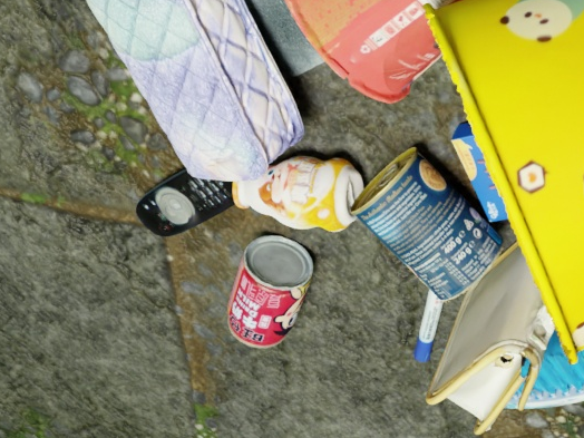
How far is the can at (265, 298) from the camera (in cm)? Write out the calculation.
Endpoints: (286, 237), (250, 346)
Real span ≈ 10.8 cm
Span in the image = √((286 - 250)² + (346 - 237)²) = 115 px
Focal length ≈ 1020 px
Distance = focal length × real span / span in the image = 1020 × 10.8 / 115 = 95.8 cm
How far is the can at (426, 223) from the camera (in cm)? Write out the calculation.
Endpoints: (377, 174), (480, 277)
Real span ≈ 12.0 cm
Span in the image = √((480 - 377)² + (277 - 174)²) = 146 px
Distance = focal length × real span / span in the image = 1020 × 12.0 / 146 = 83.8 cm
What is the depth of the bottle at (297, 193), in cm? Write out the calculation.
Endpoints: (232, 183), (363, 190)
Real span ≈ 11.2 cm
Span in the image = √((363 - 232)² + (190 - 183)²) = 131 px
Distance = focal length × real span / span in the image = 1020 × 11.2 / 131 = 87.2 cm
